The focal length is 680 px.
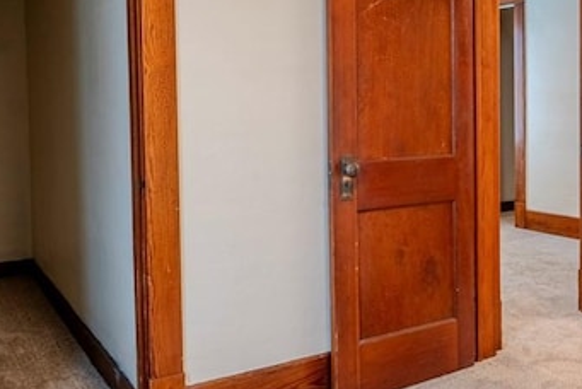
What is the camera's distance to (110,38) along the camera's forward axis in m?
2.68

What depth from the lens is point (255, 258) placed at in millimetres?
2550

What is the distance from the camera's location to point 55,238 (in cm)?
410

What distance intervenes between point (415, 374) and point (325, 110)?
1142 mm

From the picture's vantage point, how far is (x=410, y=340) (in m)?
2.78

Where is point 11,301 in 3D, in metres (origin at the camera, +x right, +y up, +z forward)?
(-1.61, -0.61, 4.25)

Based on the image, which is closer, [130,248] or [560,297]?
[130,248]

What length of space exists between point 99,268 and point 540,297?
8.06 feet

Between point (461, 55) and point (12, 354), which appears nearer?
point (461, 55)

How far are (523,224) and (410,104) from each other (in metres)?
3.89

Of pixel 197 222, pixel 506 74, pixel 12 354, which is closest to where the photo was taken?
pixel 197 222

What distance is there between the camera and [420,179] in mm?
2721

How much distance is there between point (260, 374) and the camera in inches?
102

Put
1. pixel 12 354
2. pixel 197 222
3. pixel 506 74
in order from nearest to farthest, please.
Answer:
pixel 197 222 → pixel 12 354 → pixel 506 74

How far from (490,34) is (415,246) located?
38.7 inches

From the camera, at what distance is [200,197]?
2.43m

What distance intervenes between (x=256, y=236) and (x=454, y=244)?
88 centimetres

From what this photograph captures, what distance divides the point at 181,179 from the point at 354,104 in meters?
0.69

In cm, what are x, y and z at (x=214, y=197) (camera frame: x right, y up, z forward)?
(-27, 0, 246)

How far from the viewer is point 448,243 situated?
285cm

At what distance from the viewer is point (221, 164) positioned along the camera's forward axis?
2452 mm

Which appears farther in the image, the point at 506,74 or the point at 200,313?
the point at 506,74

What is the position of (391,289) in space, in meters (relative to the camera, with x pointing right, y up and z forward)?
(0.41, -0.38, 2.74)
